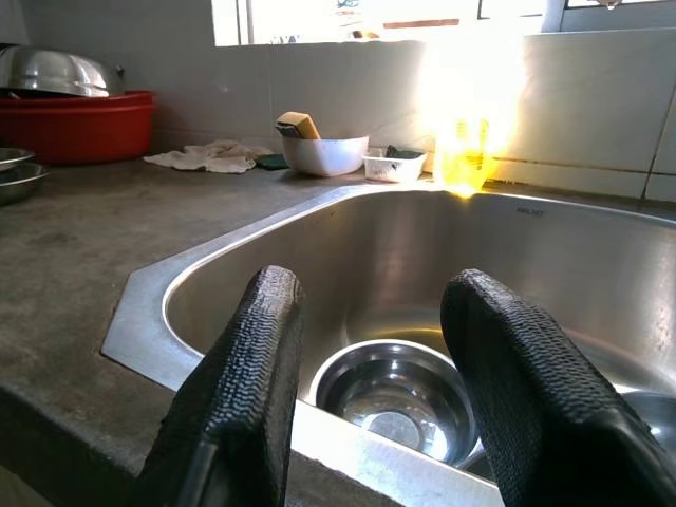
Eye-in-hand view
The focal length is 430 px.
Q: Which is farther away in this picture, point (183,284) or the round shiny bowl located at (396,392)?
A: round shiny bowl located at (396,392)
Q: Looking at this photo, is point (597,158) or point (232,327) farther from where the picture was taken?
A: point (597,158)
Q: Which sits further from the lens, point (77,260) or point (317,244)?
A: point (317,244)
Q: Where along the depth axis is point (648,143), counting from the camera in inches? Just the number.
A: 19.8
Q: How far away does point (623,280) sit from the point where this was shot in inches? Just the number.
A: 19.1
